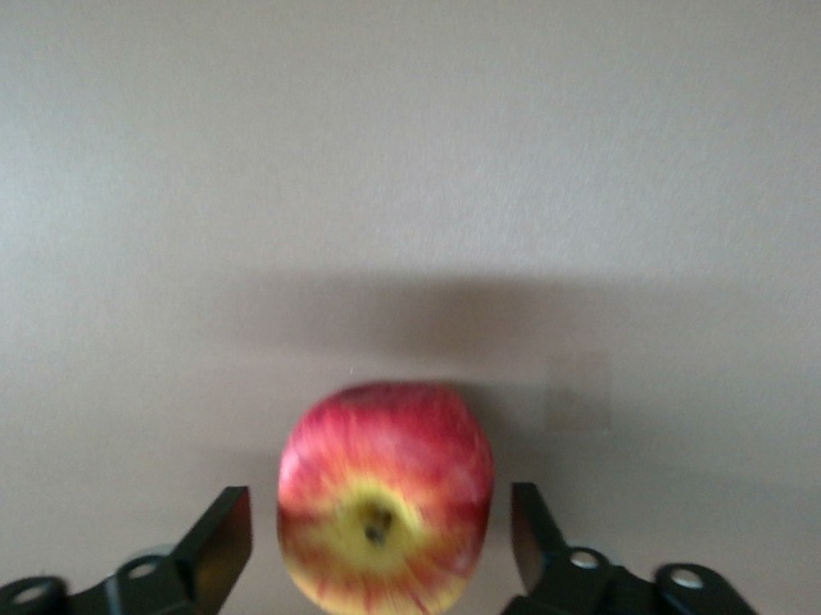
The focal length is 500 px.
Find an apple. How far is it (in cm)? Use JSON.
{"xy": [386, 464], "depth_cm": 13.1}
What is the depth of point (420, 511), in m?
0.131
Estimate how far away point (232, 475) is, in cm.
20.2
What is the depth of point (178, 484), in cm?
20.6
